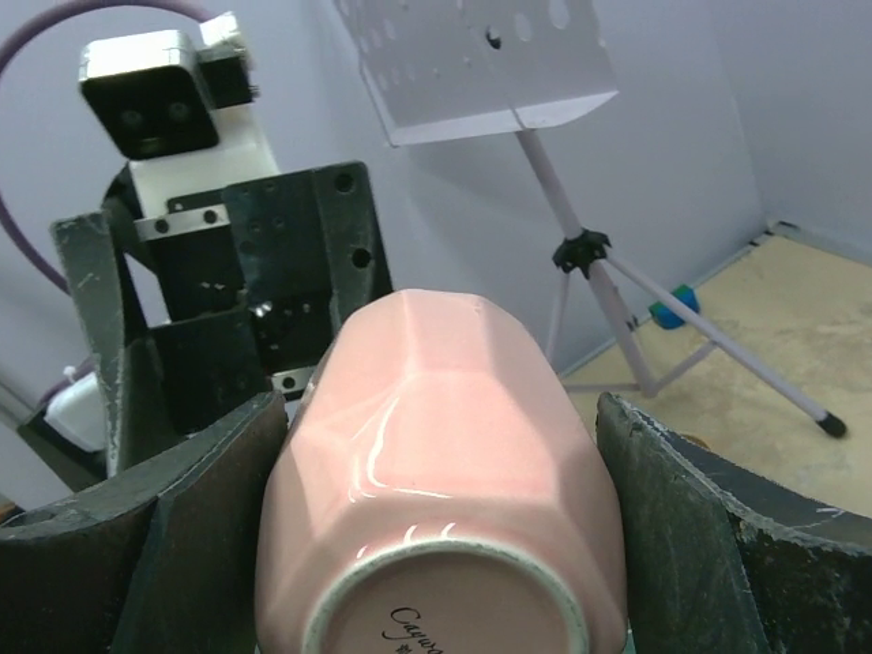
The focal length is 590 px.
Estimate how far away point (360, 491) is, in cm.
9.5
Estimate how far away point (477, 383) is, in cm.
12.1
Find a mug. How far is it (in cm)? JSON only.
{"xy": [435, 450], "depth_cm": 10.3}
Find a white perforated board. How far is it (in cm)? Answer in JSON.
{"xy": [496, 75], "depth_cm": 49.2}
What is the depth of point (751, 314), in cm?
79.9
